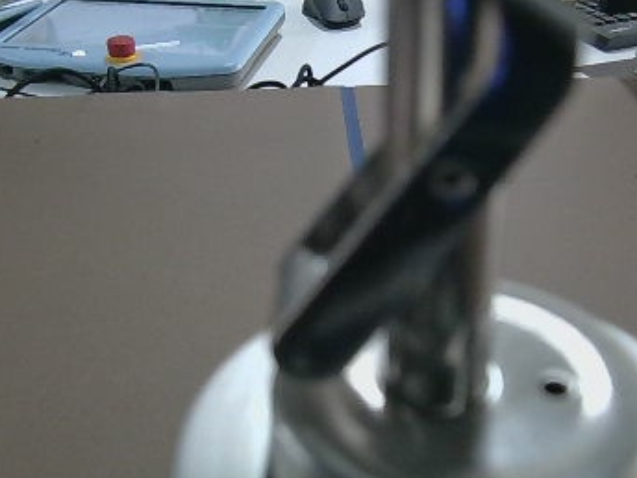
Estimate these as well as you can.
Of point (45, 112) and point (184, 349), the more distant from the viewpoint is point (45, 112).
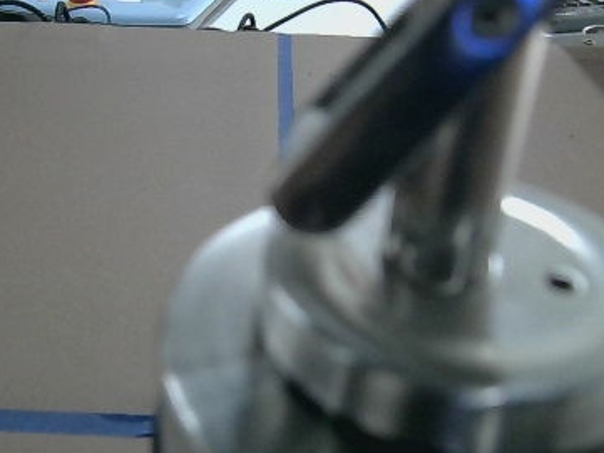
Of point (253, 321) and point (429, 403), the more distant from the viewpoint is point (253, 321).
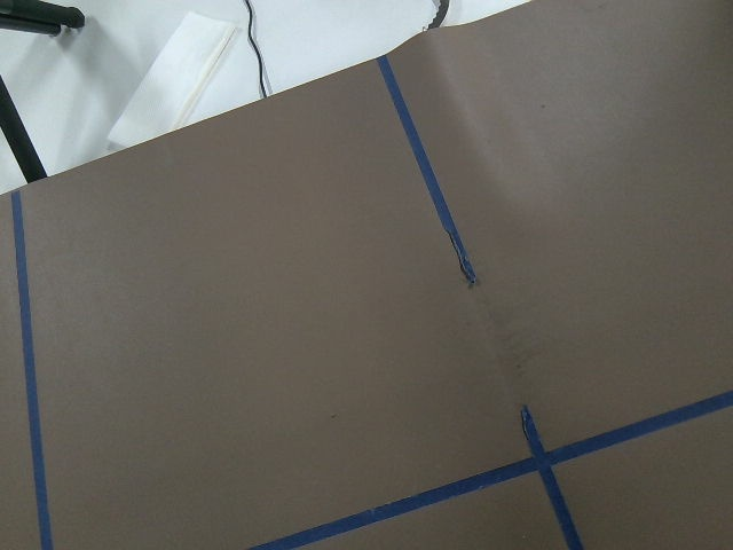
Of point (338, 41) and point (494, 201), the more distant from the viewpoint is point (338, 41).
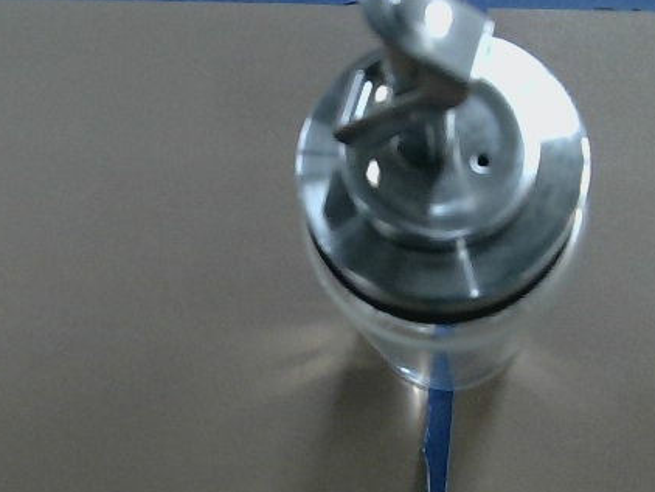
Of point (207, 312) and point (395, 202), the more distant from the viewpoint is point (207, 312).
